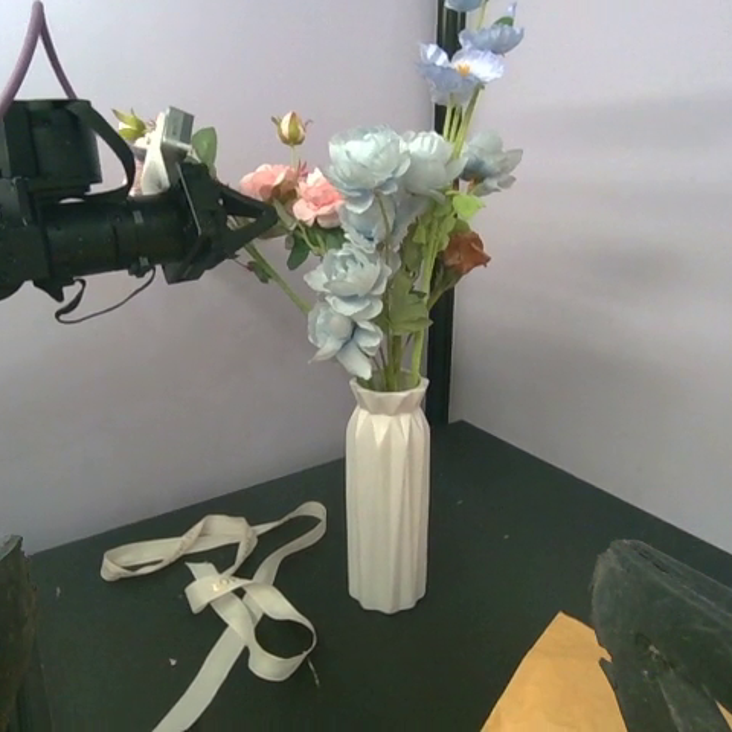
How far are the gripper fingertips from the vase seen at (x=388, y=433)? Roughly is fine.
0.45 m.
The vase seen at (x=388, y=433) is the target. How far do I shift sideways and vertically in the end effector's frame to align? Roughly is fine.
Right: 0.07 m and down: 0.22 m.
